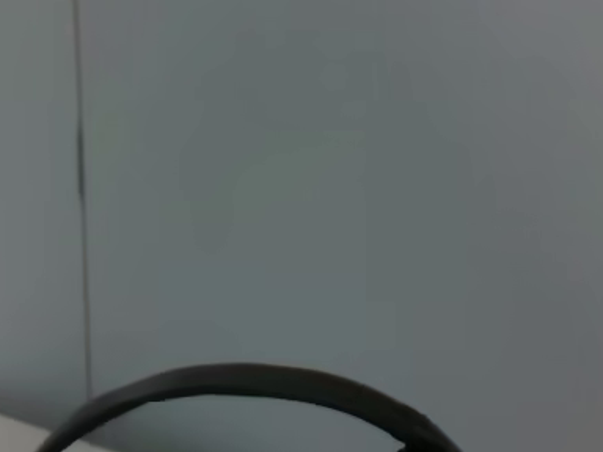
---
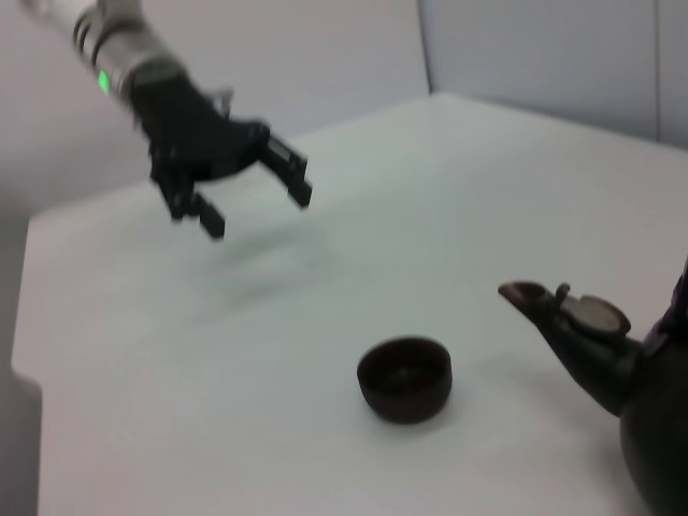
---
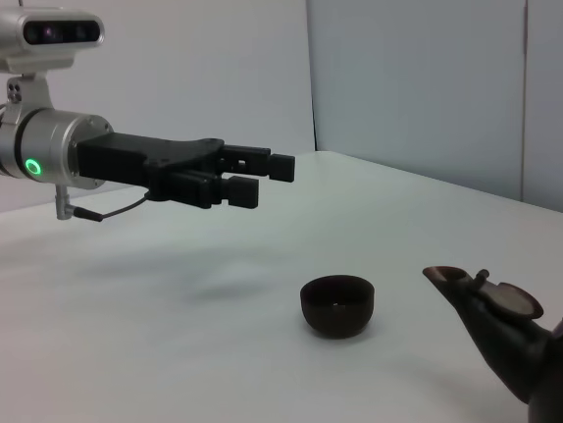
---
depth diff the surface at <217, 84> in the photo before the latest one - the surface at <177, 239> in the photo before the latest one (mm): 191
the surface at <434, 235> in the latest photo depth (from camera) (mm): 571
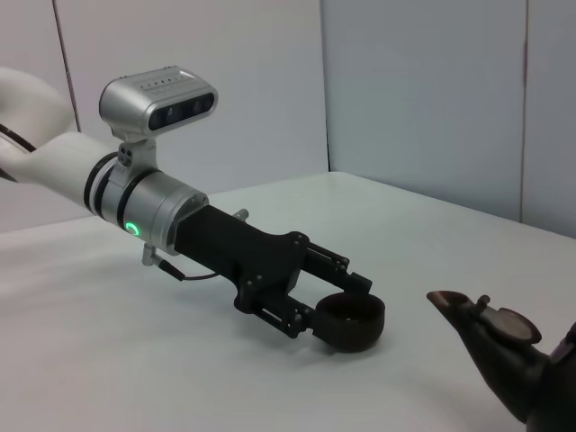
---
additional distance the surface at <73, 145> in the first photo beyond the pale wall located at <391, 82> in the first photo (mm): 122
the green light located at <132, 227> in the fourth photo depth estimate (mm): 406
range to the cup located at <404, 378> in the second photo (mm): 360
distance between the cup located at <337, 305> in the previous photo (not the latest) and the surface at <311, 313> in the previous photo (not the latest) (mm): 19
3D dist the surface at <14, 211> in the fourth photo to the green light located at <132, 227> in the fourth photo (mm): 426
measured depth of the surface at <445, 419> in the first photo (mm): 493
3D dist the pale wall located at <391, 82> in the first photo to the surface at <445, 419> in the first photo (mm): 174
